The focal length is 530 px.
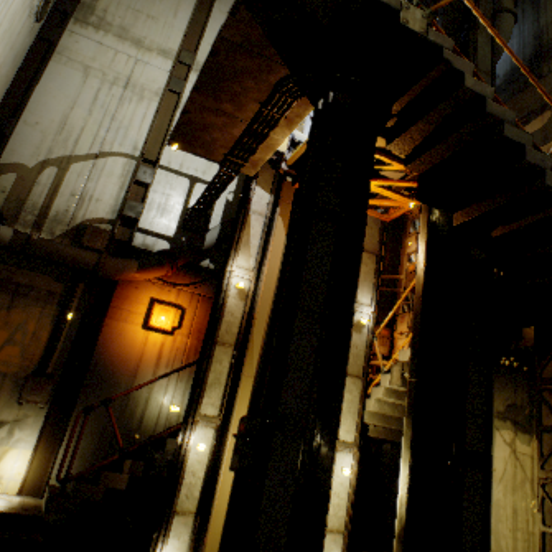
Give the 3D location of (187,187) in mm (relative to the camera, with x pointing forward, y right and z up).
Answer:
(14486, -2369, 2513)

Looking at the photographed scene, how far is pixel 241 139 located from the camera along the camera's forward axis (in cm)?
1045

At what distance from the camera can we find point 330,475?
7.60 metres

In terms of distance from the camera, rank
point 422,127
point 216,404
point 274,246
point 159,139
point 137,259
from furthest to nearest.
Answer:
point 159,139 → point 137,259 → point 274,246 → point 216,404 → point 422,127

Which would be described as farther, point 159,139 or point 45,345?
point 159,139

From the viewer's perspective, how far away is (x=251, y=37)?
764 cm

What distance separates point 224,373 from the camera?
11.2m

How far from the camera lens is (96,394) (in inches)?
502

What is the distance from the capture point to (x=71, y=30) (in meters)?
14.2

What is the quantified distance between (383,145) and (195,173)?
6.23m

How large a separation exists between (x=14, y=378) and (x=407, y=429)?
8.44m

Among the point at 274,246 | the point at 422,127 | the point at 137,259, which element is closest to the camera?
the point at 422,127

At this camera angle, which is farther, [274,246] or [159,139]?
[159,139]

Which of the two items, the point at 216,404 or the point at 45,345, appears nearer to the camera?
the point at 216,404

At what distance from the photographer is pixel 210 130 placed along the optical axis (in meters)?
10.5

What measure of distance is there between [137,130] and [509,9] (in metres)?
9.88

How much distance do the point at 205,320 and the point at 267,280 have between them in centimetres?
278

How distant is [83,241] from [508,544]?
10.9 meters

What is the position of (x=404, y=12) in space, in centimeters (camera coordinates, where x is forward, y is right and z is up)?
(649, 172, 355)

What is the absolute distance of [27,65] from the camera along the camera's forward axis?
533 inches

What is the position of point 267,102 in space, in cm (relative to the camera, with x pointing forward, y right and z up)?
(910, -13, 311)

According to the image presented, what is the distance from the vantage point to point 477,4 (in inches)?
421

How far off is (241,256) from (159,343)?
326 cm
